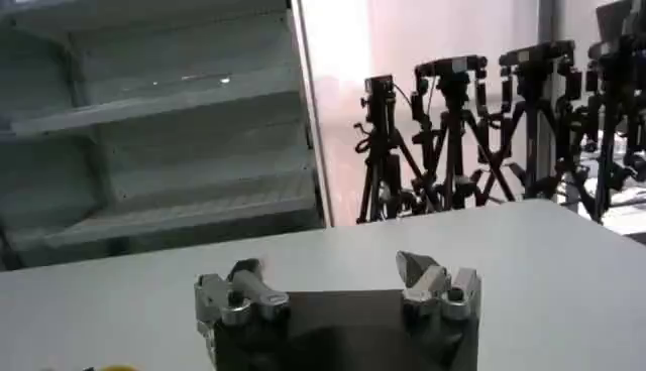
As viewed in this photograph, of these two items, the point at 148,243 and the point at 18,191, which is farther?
the point at 148,243

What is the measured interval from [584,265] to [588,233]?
3.78 inches

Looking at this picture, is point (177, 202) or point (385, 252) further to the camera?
point (177, 202)

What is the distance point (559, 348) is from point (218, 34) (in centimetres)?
141.9

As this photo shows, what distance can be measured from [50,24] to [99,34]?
0.596 ft

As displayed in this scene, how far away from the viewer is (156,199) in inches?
52.02

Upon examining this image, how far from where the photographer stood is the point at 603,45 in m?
1.110

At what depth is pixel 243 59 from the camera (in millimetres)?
1332

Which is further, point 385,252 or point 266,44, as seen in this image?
point 266,44

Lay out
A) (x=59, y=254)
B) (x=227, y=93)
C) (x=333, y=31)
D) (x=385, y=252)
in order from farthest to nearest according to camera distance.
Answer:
(x=333, y=31), (x=59, y=254), (x=227, y=93), (x=385, y=252)

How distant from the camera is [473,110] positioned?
1.253 m

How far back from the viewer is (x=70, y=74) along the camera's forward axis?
1306mm

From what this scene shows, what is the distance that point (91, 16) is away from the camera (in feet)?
3.687

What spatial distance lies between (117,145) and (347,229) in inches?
48.10

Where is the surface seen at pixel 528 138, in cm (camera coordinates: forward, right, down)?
(116.9, 70.9, -18.8)

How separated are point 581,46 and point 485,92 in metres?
0.666

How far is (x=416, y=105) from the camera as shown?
3.631 ft

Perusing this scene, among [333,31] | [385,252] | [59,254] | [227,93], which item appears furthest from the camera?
[333,31]

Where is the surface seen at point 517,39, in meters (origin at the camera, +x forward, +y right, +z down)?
(1.511, 0.869, -0.695)

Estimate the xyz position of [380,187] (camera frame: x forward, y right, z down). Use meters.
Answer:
(1.132, 0.179, -0.017)

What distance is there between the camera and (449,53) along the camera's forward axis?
1513 millimetres

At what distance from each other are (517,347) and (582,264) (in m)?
0.175

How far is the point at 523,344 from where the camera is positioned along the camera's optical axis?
0.291m
